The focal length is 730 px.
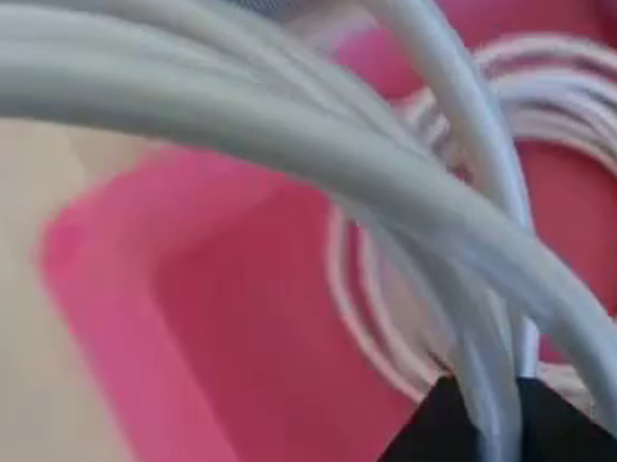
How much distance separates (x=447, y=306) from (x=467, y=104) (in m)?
0.03

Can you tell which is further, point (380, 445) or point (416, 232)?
point (380, 445)

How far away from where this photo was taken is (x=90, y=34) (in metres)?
0.07

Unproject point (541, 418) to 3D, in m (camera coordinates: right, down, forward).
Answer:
(0.028, 0.023, 0.084)

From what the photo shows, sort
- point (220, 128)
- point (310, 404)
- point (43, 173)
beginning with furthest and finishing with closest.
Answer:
point (43, 173)
point (310, 404)
point (220, 128)

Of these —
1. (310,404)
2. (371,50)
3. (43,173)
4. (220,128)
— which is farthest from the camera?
(43,173)

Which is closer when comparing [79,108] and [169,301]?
[79,108]

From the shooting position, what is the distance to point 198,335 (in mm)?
331

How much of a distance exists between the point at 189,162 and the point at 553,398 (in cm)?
21.7

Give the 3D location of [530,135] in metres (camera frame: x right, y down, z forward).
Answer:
(0.095, -0.041, 0.301)

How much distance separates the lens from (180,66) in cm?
6.7

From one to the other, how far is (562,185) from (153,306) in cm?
18.7

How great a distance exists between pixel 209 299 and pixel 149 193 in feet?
0.20

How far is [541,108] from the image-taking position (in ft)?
0.96

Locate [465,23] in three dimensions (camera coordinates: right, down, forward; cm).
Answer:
(6.5, -8.4, 29.6)

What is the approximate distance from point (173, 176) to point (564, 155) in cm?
16.3

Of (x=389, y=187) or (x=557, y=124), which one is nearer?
(x=389, y=187)

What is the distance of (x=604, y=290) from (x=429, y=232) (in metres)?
0.25

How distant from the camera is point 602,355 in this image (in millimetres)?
76

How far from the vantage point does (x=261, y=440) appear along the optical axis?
0.32 metres

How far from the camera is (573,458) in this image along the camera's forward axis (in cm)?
7.3

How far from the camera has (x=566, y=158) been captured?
30.7 centimetres

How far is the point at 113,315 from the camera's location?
306 millimetres
